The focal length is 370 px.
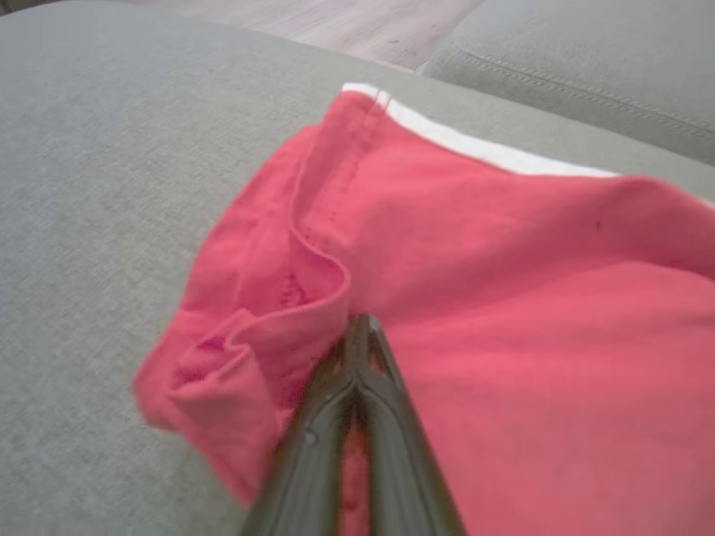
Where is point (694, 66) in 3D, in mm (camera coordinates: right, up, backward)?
(308, 185, -338)

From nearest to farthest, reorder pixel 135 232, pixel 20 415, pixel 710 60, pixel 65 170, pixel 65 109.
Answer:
pixel 20 415, pixel 135 232, pixel 65 170, pixel 65 109, pixel 710 60

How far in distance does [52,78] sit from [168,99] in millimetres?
117

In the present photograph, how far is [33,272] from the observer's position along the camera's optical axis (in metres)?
0.146

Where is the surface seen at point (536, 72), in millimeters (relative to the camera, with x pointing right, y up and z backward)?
(175, 191, -372)

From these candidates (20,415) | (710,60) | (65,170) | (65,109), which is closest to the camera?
(20,415)

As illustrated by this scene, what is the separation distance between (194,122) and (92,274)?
0.111 metres

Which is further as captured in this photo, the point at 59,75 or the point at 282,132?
the point at 59,75

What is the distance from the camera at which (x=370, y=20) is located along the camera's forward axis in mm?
1386

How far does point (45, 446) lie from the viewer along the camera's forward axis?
4.08 inches

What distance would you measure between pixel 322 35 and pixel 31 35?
1.130m

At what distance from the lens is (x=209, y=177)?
179 millimetres

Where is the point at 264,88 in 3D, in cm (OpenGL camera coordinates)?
(-5.9, 11.5, -24.2)

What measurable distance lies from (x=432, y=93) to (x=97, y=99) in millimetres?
216

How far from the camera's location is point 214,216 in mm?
161

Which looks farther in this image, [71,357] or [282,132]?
[282,132]

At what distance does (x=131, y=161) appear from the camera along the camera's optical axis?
0.625 feet

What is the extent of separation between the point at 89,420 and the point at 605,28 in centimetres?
52.4

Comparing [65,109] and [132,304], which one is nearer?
[132,304]

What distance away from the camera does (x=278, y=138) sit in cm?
20.0

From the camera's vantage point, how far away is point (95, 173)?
186 millimetres

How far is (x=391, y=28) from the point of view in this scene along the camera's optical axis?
133.8 cm

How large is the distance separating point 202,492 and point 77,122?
23.3 cm
